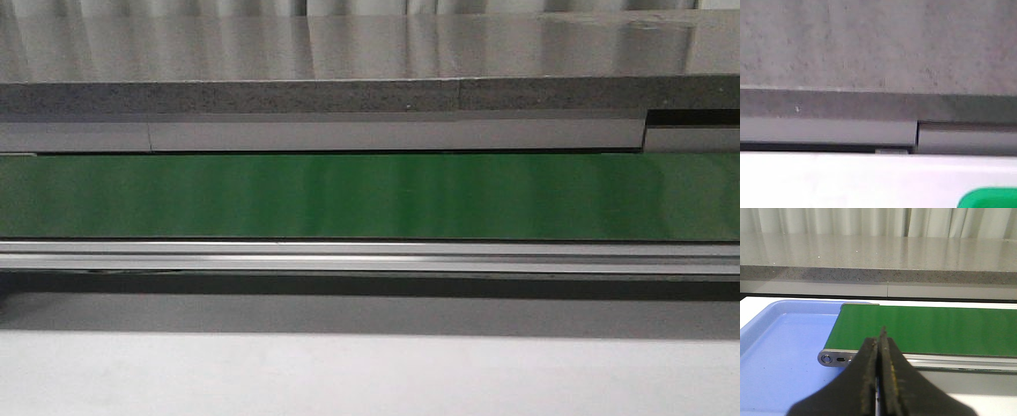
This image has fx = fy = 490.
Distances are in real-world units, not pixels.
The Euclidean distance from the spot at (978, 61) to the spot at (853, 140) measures 16.9 centimetres.
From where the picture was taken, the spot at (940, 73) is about 54.6 centimetres away.
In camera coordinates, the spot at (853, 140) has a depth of 56.8 centimetres.
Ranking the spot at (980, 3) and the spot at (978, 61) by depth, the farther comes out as the spot at (980, 3).
